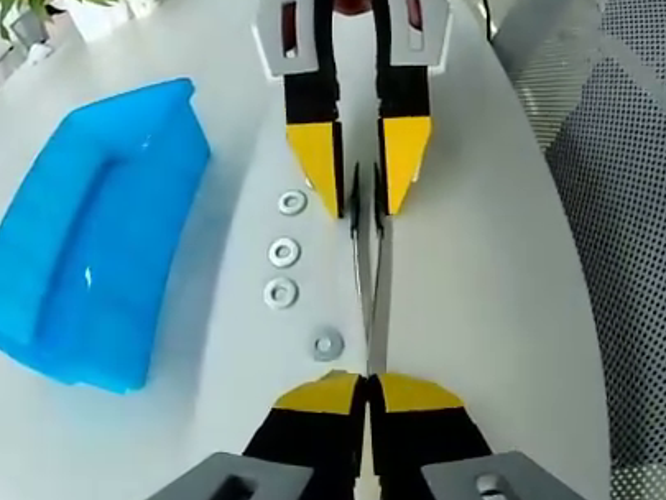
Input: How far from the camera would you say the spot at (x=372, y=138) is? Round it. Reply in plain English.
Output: About 19 cm from the camera.
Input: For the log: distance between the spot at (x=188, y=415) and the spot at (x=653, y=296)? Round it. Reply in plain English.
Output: 22 cm or so.
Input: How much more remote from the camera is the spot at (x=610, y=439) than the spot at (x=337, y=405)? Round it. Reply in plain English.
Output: Around 2 cm deeper.
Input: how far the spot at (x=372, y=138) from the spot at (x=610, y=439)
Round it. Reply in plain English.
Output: It's about 21 cm.
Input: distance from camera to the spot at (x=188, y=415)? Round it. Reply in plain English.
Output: The depth is 13 cm.
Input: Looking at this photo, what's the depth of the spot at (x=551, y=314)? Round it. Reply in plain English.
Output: The camera is 13 cm from the spot at (x=551, y=314).
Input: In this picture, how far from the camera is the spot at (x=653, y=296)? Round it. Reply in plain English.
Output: Close to 11 cm.
